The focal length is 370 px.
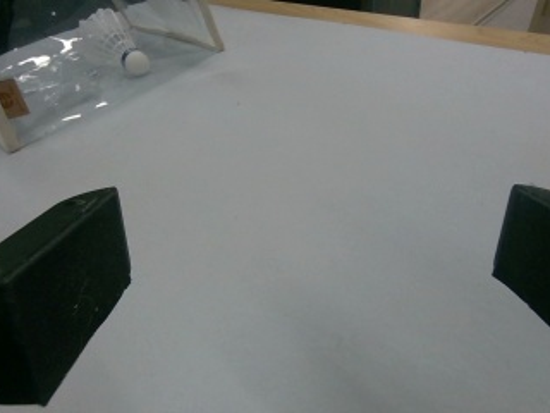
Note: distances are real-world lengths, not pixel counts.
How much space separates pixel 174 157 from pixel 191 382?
0.592ft

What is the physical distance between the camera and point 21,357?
5.9 cm

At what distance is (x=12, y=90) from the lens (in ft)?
1.059

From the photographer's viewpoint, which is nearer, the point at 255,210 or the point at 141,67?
the point at 255,210

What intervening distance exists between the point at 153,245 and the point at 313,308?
109mm

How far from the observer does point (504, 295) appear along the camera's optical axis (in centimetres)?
17.2

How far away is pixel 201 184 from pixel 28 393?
21.1cm

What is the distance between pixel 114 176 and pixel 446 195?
0.778 ft

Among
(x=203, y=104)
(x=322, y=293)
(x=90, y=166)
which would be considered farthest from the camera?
(x=203, y=104)

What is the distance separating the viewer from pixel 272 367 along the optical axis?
16.6 cm

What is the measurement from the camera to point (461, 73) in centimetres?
32.9

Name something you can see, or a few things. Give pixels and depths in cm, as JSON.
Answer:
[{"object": "bag", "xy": [33, 78], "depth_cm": 45.9}, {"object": "small brown tag", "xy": [9, 98], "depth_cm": 32.3}]

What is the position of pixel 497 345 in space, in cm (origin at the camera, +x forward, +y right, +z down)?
(15.7, 9.6, 5.9)

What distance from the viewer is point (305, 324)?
0.585 feet

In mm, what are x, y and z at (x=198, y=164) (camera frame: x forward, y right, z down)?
(285, -58, -32)

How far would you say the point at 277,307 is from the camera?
7.37 inches

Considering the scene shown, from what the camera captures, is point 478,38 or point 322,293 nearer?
point 322,293

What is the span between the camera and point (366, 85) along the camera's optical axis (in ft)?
1.102
